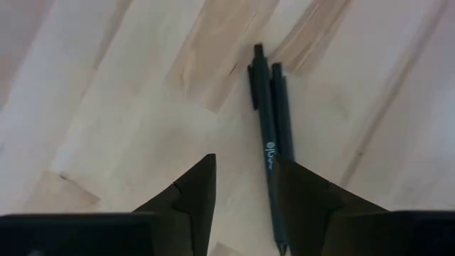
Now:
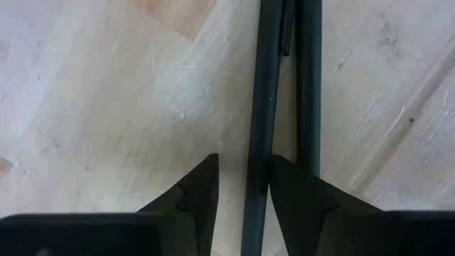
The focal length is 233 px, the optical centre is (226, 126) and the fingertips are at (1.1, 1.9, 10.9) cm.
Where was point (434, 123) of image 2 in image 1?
[375, 155]
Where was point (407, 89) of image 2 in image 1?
[356, 135]
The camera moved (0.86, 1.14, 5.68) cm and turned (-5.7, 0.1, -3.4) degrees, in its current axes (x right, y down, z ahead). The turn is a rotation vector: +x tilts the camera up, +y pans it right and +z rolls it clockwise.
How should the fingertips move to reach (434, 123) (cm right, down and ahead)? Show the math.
Match in image 1: (375, 155)
Lens distortion: small
With the camera's turn undone = (375, 155) rotated by (5.7, -0.1, 3.4) degrees = (372, 140)
Parallax in x = 372 - 434 = -62 px
Pixels from centre = 372 - 226 = 146 px
Depth = (focal length * move right - pixels from centre * move ahead) / parallax = (233 * 0.86 - 146 * 5.68) / (-62) = (200.38 - 829.28) / (-62) = -628.9 / (-62) = 10.1 cm
Right of the camera: about 9.2 cm
Down from the camera: about -0.1 cm
From the fingertips = (right, down, depth) - fingertips = (9.2, -0.1, 10.1) - (1.1, 1.9, 10.9) = (8.1, -2.0, -0.8) cm
If I closed now, would that point be between the fingertips? no
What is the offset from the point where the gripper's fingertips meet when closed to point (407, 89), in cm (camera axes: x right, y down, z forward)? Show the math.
Match in image 1: (356, 135)
Lens distortion: small
With the camera's turn undone = (356, 135) rotated by (5.7, -0.1, 3.4) degrees = (355, 119)
Parallax in x = 355 - 407 = -52 px
Pixels from centre = 355 - 226 = 129 px
Depth = (focal length * move right - pixels from centre * move ahead) / parallax = (233 * 0.86 - 129 * 5.68) / (-52) = (200.38 - 732.72) / (-52) = -532.34 / (-52) = 10.2 cm
Right of the camera: about 8.1 cm
Down from the camera: about -1.6 cm
From the fingertips = (right, down, depth) - fingertips = (8.1, -1.6, 10.2) - (1.1, 1.9, 10.9) = (7.0, -3.5, -0.7) cm
If I closed now, would that point be between the fingertips? no
